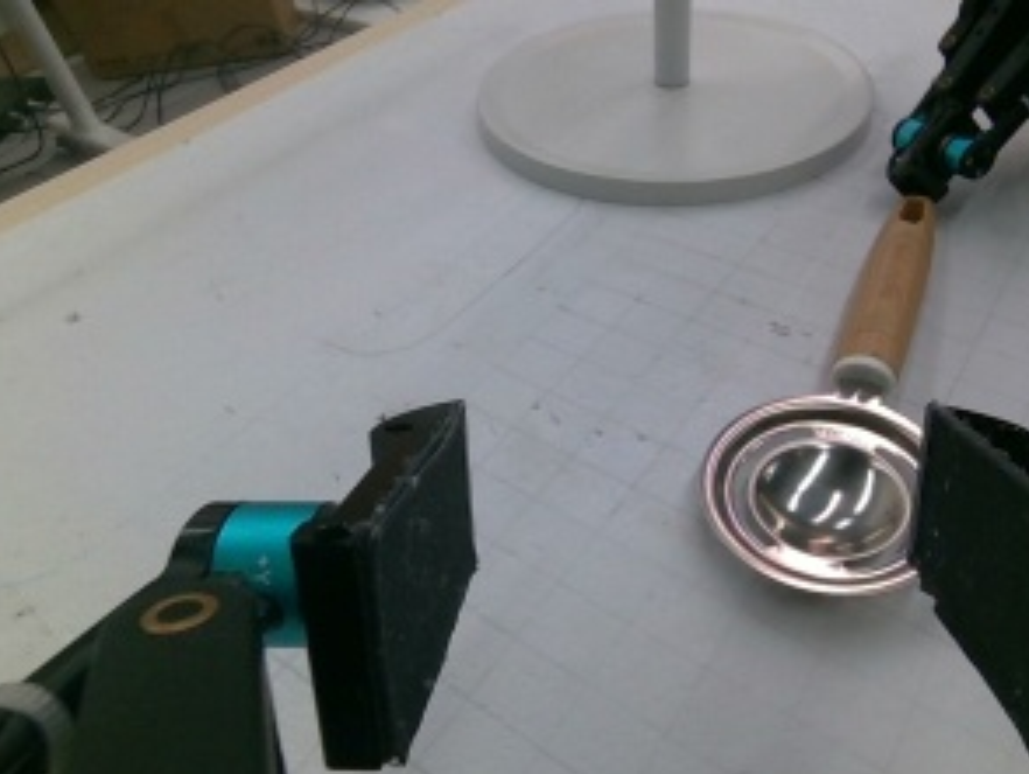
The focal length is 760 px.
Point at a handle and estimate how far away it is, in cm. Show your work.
Pixel: (880, 320)
Edges: (855, 287), (919, 305)
Apparent size = sqrt((919 - 855)**2 + (305 - 287)**2) = 66 px
Actual size ~ 2.3 cm
Distance = focal length * actual size / apparent size = 760 * 2.3 / 66 = 26.5 cm
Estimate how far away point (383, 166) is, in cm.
38.0
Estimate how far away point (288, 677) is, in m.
0.199
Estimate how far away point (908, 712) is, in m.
0.186
